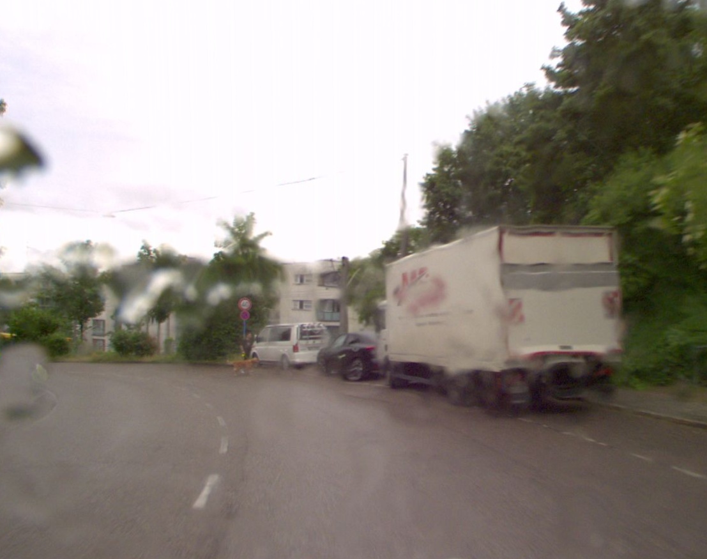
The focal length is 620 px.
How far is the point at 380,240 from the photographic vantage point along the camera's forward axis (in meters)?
52.3

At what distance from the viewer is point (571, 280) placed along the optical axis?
11.3m

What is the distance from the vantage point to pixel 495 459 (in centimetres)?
737

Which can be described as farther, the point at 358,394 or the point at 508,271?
the point at 358,394

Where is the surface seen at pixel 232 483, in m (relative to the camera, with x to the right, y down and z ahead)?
(-1.31, 2.22, 6.69)

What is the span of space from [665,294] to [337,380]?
10.3m

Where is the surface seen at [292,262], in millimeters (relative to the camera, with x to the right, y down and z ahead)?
(-6376, -1573, 67689)

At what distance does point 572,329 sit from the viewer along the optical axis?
11079 mm

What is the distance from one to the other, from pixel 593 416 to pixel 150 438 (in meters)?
7.52

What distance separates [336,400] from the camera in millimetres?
14805

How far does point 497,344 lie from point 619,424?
8.09 feet

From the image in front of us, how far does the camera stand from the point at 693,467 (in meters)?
6.43

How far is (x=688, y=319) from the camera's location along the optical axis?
1469 centimetres

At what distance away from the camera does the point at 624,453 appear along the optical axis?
7.29 m

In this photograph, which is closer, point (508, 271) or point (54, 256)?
point (508, 271)

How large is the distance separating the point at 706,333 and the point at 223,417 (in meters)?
11.0

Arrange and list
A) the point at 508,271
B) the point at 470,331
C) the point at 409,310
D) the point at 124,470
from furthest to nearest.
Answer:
the point at 409,310 → the point at 470,331 → the point at 508,271 → the point at 124,470

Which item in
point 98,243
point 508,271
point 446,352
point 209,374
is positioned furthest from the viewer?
point 98,243

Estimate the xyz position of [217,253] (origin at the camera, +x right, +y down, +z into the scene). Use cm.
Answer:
(-677, -119, 3192)

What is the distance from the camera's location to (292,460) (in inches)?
305

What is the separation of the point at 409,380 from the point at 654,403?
6798 millimetres

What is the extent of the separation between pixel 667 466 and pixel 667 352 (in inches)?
339

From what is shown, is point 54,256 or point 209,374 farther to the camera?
point 54,256
